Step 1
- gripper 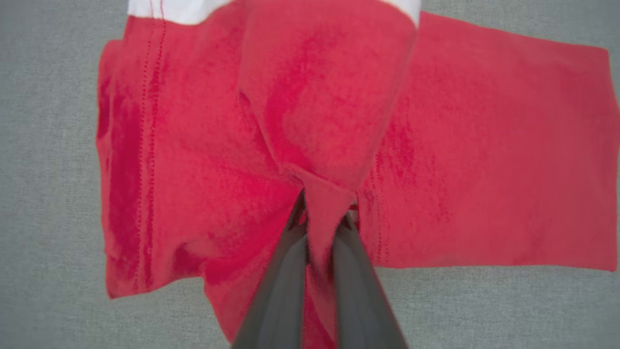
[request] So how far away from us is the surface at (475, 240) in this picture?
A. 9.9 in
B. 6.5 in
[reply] B. 6.5 in
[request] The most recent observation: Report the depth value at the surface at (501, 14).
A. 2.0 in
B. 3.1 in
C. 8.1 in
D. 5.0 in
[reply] C. 8.1 in
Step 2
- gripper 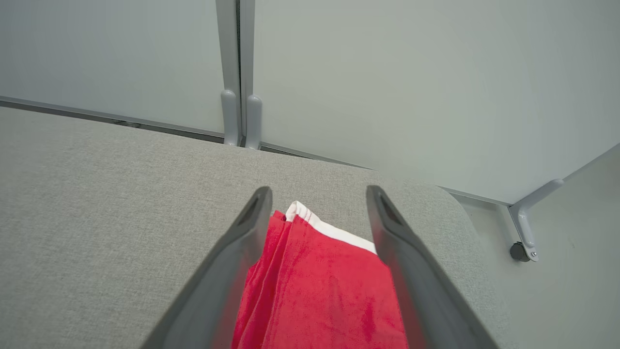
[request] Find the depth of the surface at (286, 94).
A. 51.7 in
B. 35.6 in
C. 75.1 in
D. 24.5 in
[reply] D. 24.5 in
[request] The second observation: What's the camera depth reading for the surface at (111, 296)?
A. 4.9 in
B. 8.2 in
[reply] B. 8.2 in
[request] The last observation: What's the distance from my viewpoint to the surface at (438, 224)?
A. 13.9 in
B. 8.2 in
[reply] A. 13.9 in
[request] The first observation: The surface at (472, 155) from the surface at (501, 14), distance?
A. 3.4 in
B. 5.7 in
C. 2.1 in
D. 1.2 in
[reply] B. 5.7 in
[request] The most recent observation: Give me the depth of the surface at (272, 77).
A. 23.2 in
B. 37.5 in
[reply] A. 23.2 in
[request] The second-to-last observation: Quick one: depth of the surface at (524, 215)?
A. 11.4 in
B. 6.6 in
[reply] B. 6.6 in
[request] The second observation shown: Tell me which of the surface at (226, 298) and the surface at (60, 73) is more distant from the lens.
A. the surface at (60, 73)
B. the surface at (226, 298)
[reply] A. the surface at (60, 73)
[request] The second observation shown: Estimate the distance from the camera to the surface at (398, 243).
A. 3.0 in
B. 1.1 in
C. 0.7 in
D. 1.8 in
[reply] A. 3.0 in
